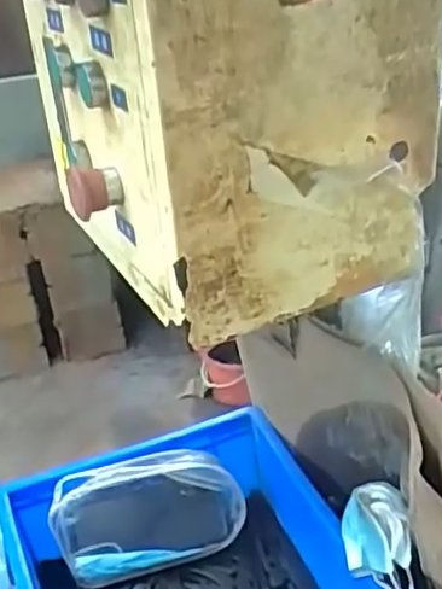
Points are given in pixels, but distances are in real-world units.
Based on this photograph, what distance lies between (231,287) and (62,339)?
193.6cm

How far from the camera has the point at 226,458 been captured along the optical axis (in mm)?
838

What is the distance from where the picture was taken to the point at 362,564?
61.6 centimetres

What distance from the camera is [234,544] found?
31.28 inches

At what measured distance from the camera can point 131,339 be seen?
232.9cm

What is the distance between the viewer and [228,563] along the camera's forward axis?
0.78m

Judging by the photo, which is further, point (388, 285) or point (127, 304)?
point (127, 304)

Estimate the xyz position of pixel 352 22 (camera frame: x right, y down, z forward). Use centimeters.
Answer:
(7.9, -16.4, 42.4)

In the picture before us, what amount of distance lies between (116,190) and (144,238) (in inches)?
1.96

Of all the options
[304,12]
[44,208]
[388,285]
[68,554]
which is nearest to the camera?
[304,12]

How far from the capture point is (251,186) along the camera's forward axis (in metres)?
0.44

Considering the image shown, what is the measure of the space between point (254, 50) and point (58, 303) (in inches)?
76.21

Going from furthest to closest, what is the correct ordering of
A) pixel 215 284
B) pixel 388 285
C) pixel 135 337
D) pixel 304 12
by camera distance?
pixel 135 337 → pixel 388 285 → pixel 215 284 → pixel 304 12

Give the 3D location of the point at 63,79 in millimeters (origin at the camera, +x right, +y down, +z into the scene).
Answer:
(-120, -165, 544)

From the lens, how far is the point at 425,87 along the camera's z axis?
46.7 centimetres

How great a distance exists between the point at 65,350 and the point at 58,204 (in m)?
0.52

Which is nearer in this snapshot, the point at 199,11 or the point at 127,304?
the point at 199,11

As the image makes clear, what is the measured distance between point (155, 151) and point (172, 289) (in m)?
0.09

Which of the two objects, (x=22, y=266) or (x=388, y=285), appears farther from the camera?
(x=22, y=266)

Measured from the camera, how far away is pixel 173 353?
7.551 feet

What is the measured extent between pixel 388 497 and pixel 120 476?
29.2 centimetres

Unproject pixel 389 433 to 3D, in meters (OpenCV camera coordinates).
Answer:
(0.146, 0.121, 0.608)

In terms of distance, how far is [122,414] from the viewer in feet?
7.64
